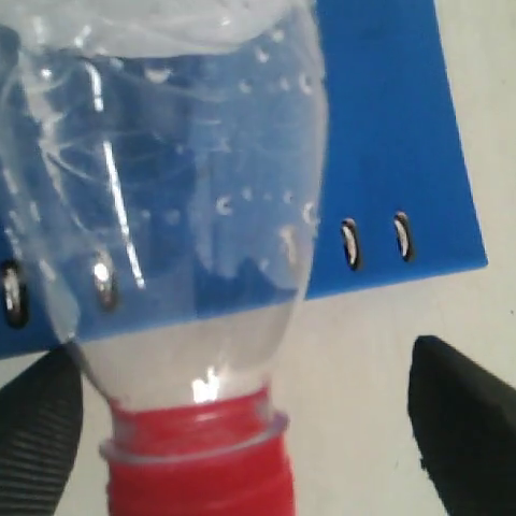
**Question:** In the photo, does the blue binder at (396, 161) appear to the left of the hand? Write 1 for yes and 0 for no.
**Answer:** 0

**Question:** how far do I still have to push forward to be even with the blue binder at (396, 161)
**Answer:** Approx. 0.059 m.

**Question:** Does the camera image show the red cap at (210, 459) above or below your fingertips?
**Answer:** Below.

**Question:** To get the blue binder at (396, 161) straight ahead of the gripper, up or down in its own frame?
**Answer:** Up.

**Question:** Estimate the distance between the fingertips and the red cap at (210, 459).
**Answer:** Approx. 0.031 m.

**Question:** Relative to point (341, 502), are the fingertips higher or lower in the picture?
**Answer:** Higher.

